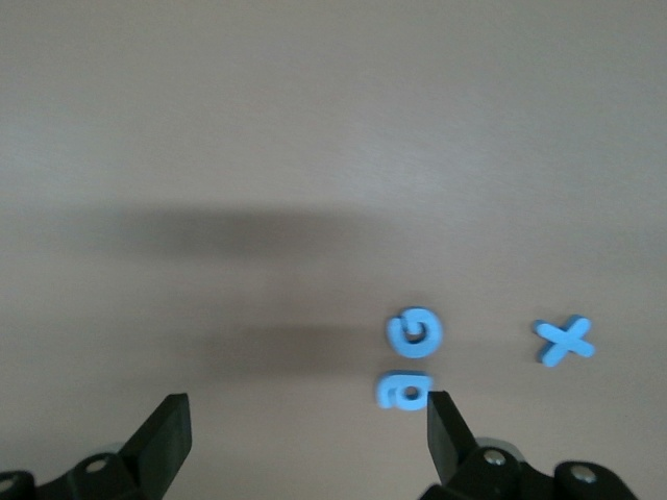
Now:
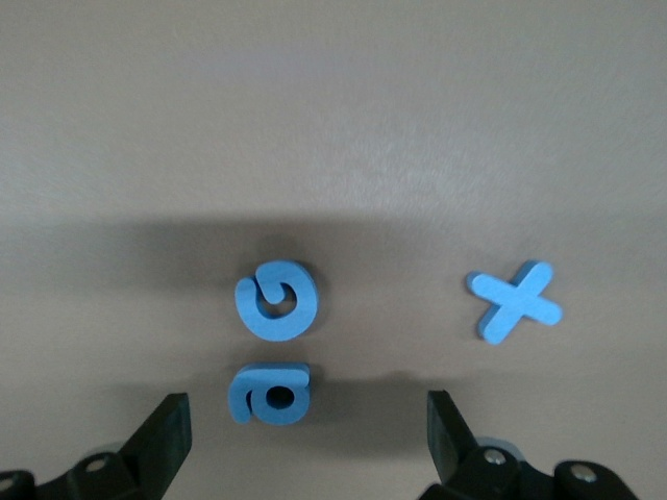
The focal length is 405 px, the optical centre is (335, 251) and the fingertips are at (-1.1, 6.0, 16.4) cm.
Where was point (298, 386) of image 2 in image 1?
[423, 386]
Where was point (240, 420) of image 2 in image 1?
[384, 405]
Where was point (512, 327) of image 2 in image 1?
[561, 357]
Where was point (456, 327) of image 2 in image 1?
[525, 354]
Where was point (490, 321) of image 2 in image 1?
[547, 352]
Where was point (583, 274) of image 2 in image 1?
[609, 326]
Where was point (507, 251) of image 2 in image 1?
[560, 307]
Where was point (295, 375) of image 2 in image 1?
[423, 380]
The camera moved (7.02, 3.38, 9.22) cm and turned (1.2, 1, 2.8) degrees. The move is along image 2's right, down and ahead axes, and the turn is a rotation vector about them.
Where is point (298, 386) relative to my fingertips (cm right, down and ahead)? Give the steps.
Same point in image 1: (423, 386)
Lens distortion: small
With the camera's turn undone = (423, 386) rotated by (-1.2, -1, -2.8) degrees = (423, 391)
Shift in x = 423 - 298 = 125 px
Pixels from centre = 423 - 335 = 88 px
Depth = (focal length × move right - pixels from centre × move ahead) / shift = (405 × 7.02 - 88 × 9.22) / 125 = (2843.1 - 811.36) / 125 = 2031.74 / 125 = 16.3 cm
Right of the camera = (x - centre x) × depth / focal length = (298 - 335) × 16.3 / 405 = -1.5 cm
Down from the camera = (y - centre y) × depth / focal length = (386 - 251) × 16.3 / 405 = 5.4 cm
From the fingertips = (right, down, depth) - fingertips = (-1.5, 5.4, 16.3) - (-1.1, 6.0, 16.4) = (-0.4, -0.6, -0.1) cm
Is that point where the fingertips would close? yes
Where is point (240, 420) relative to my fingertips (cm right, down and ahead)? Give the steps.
Same point in image 1: (384, 405)
Lens distortion: small
With the camera's turn undone = (384, 405) rotated by (-1.2, -1, -2.8) degrees = (385, 412)
Shift in x = 385 - 240 = 145 px
Pixels from centre = 385 - 335 = 50 px
Depth = (focal length × move right - pixels from centre × move ahead) / shift = (405 × 7.02 - 50 × 9.22) / 145 = (2843.1 - 461) / 145 = 2382.1 / 145 = 16.4 cm
Right of the camera = (x - centre x) × depth / focal length = (240 - 335) × 16.4 / 405 = -3.8 cm
Down from the camera = (y - centre y) × depth / focal length = (420 - 251) × 16.4 / 405 = 6.8 cm
From the fingertips = (right, down, depth) - fingertips = (-3.8, 6.8, 16.4) - (-1.1, 6.0, 16.4) = (-2.7, 0.8, 0.0) cm
Is that point where the fingertips would close? maybe
